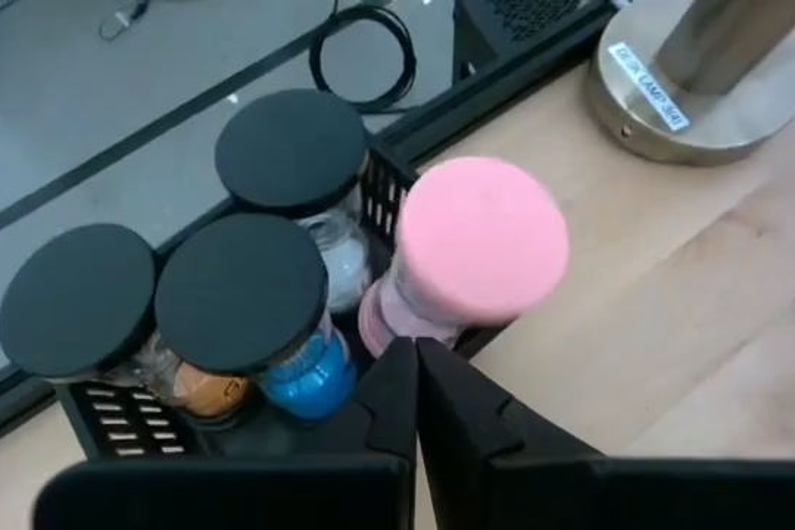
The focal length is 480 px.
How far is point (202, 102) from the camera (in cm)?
150.9
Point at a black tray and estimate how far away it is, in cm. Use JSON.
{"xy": [112, 420], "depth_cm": 16.8}
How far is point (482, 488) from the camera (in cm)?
6.0
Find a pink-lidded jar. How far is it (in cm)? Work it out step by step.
Position in the image: (483, 239)
Endpoints: (419, 178), (483, 325)
Size in the image = sqrt((483 - 419)^2 + (325 - 178)^2) = 160 px
Actual size: about 4.0 cm
Distance from the camera = focal length * actual size / size in the image = 480 * 4.0 / 160 = 12.0 cm
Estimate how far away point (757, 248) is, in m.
0.21
